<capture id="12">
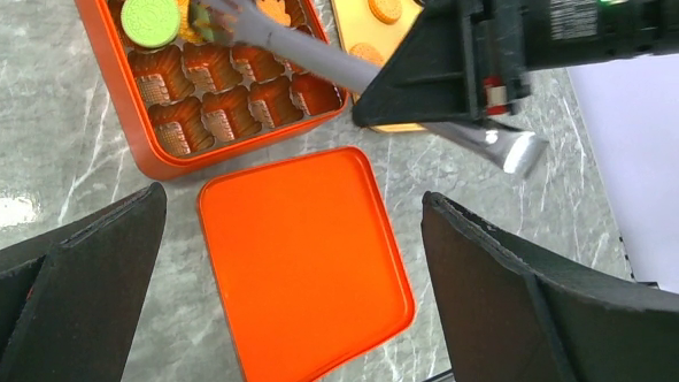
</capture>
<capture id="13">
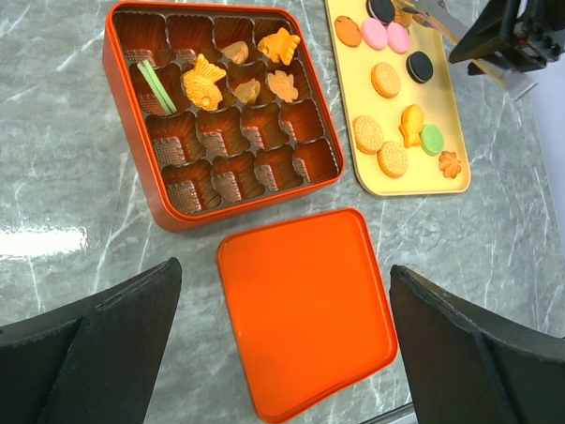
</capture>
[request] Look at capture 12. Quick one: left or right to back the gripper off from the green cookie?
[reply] right
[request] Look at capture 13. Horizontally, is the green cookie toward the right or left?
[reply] right
